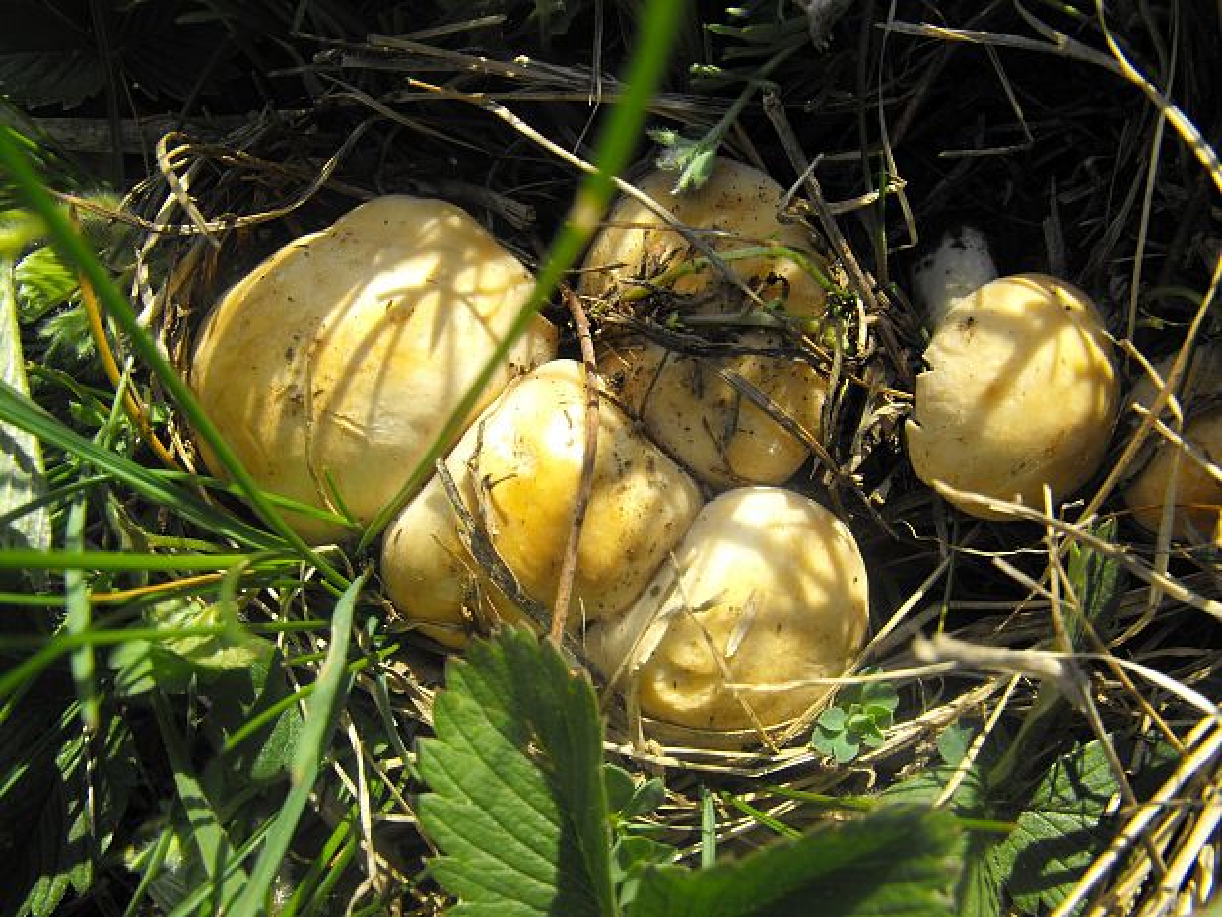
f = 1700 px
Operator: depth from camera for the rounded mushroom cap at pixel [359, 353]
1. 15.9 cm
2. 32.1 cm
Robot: 2. 32.1 cm
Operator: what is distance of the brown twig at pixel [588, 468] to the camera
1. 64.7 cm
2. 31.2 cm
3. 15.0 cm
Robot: 2. 31.2 cm
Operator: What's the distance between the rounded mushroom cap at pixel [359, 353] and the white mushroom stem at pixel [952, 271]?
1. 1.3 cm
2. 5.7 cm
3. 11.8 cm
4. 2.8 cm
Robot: 3. 11.8 cm
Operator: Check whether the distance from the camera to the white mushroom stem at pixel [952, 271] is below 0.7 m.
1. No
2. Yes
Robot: 2. Yes
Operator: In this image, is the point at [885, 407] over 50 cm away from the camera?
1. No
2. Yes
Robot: 1. No
